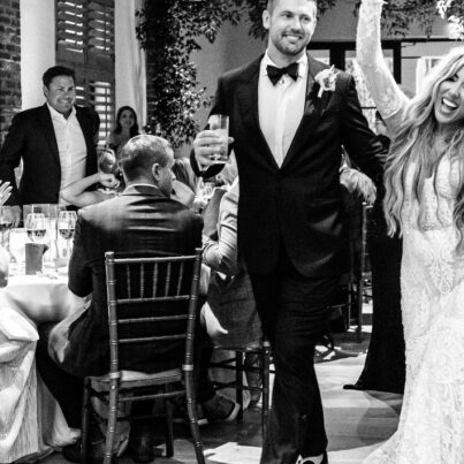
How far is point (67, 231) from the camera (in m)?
4.801
